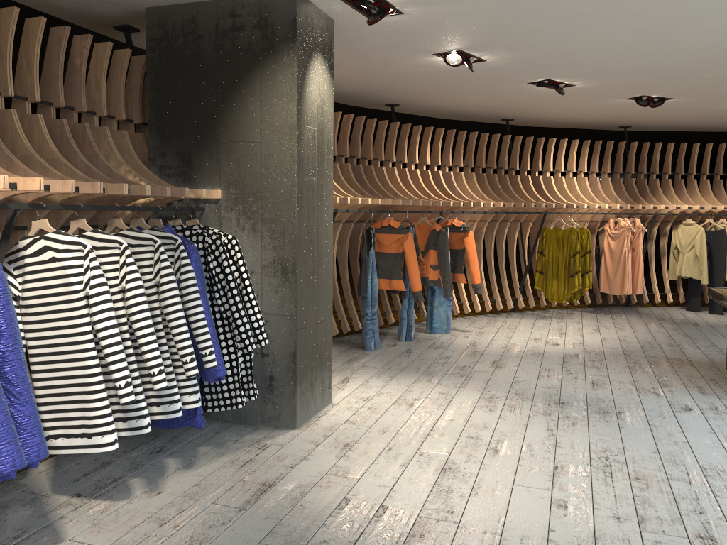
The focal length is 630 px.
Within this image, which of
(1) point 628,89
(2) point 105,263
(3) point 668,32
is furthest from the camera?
(1) point 628,89

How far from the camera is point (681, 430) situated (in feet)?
13.6

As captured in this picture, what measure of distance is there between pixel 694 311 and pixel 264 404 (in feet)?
24.6

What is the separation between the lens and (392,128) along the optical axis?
7659 millimetres

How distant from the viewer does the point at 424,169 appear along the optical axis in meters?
8.13

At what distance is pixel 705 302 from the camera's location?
33.9 ft

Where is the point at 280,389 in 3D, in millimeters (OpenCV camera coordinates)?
(-545, 834, 4115)

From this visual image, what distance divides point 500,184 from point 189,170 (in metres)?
5.67

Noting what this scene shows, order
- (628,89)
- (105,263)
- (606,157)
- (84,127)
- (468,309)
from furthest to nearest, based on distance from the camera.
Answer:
(606,157)
(468,309)
(628,89)
(84,127)
(105,263)

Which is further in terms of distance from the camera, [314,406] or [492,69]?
[492,69]

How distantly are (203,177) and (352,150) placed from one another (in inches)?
131

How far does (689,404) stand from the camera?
4.72 meters

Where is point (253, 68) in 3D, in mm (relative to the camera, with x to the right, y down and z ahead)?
(-699, -1232, 4011)

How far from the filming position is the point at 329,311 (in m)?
4.58

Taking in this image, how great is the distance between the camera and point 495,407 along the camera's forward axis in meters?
4.59

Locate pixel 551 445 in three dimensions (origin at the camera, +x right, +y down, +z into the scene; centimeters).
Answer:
(115, 113, 386)

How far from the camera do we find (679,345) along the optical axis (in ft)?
22.4

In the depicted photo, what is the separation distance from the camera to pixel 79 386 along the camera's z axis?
287cm

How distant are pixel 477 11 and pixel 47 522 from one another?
389cm

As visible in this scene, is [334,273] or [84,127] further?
[334,273]

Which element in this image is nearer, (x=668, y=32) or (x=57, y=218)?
(x=57, y=218)

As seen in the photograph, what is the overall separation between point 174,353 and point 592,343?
4937mm

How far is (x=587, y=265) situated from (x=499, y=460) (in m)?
5.34
